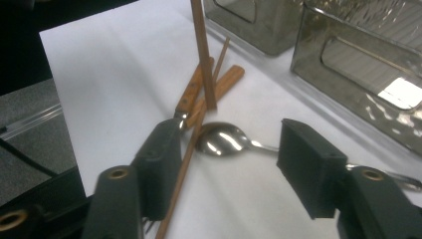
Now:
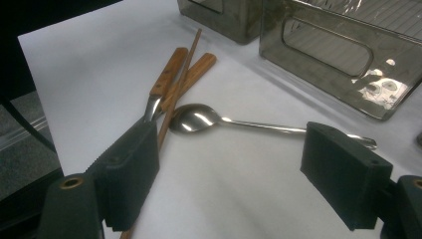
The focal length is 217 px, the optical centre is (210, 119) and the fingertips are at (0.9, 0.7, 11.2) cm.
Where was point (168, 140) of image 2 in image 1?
[194, 162]
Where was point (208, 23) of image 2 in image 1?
[236, 30]
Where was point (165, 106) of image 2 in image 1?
[192, 121]
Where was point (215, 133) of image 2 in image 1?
[243, 158]
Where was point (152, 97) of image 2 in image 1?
[178, 113]
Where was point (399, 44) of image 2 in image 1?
out of view
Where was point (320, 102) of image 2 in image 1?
[358, 130]
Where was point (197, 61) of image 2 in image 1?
[225, 73]
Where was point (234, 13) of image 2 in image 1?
[267, 24]
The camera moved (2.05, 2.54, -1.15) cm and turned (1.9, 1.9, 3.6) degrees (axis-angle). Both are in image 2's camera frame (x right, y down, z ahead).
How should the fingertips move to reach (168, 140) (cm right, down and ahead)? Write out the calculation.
Same point in image 1: (194, 162)
Lens distortion: small
With the camera's turn undone = (194, 162) rotated by (-1.9, -1.9, -3.6) degrees = (190, 171)
Disparity in y = 171 − 140 = 31 px
Pixels from centre = 171 − 119 = 52 px
Depth = (focal length × move down − pixels from centre × move ahead) / disparity = (217 × 2.54 − 52 × (-1.15)) / 31 = (551.18 − (-59.8)) / 31 = 610.98 / 31 = 19.7 cm
Right of the camera = (x − centre x) × depth / focal length = (168 − 210) × 19.7 / 217 = -3.8 cm
Down from the camera = (y − centre y) × depth / focal length = (140 − 119) × 19.7 / 217 = 1.9 cm
Offset = (right, down, depth) − fingertips = (-3.8, 1.9, 19.7) − (0.9, 0.7, 11.2) = (-4.7, 1.2, 8.5) cm
Is that point where the fingertips would close? no
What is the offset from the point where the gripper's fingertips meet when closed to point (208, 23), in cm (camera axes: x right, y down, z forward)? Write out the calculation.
Same point in image 1: (236, 30)
Lens distortion: small
With the camera's turn undone = (236, 30) rotated by (-1.9, -1.9, -3.6) degrees = (223, 37)
Disparity in x = 223 − 208 = 15 px
Pixels from centre = 223 − 210 = 13 px
Depth = (focal length × move right − pixels from centre × move ahead) / disparity = (217 × 2.05 − 13 × (-1.15)) / 15 = (444.85 − (-14.95)) / 15 = 459.8 / 15 = 30.7 cm
Right of the camera = (x − centre x) × depth / focal length = (208 − 210) × 30.7 / 217 = -0.3 cm
Down from the camera = (y − centre y) × depth / focal length = (23 − 119) × 30.7 / 217 = -13.6 cm
Offset = (right, down, depth) − fingertips = (-0.3, -13.6, 30.7) − (0.9, 0.7, 11.2) = (-1.2, -14.3, 19.5) cm
Is that point where the fingertips would close? no
